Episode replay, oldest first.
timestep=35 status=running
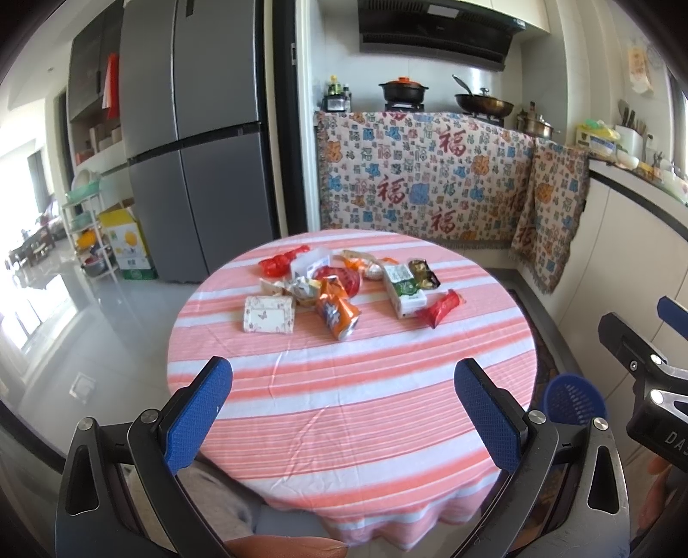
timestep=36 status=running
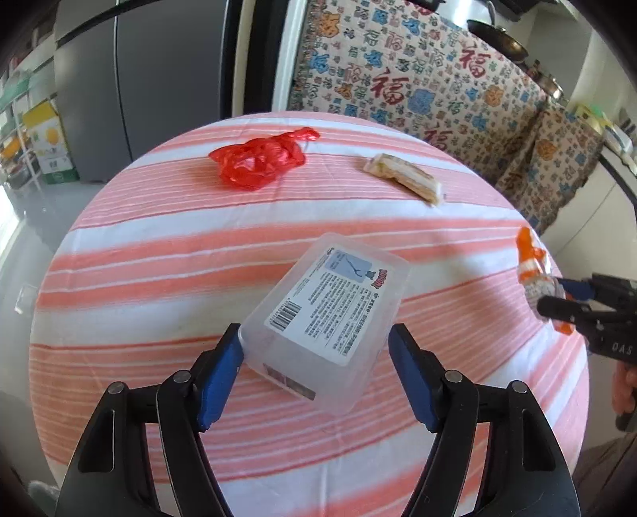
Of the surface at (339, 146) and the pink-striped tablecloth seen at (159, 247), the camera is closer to the pink-striped tablecloth seen at (159, 247).
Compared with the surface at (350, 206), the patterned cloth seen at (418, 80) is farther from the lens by 34.5 cm.
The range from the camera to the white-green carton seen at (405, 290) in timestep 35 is 43.3 cm.
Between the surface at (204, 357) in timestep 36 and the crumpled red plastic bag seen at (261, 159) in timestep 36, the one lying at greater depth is the crumpled red plastic bag seen at (261, 159) in timestep 36.
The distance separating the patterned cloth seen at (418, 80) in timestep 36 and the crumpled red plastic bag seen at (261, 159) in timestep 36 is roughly 70.2 cm.
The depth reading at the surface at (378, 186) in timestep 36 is 23.6 cm.
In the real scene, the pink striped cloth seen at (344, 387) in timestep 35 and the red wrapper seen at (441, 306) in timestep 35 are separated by 19.8 cm, point to point.
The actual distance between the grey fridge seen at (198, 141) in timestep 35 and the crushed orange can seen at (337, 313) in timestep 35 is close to 99.0 cm.
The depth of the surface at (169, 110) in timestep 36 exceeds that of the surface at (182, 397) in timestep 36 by 51.7 cm.
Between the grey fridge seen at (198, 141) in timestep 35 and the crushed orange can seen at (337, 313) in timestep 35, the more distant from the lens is the grey fridge.
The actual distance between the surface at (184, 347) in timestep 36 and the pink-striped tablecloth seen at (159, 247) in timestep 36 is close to 7.2 cm.
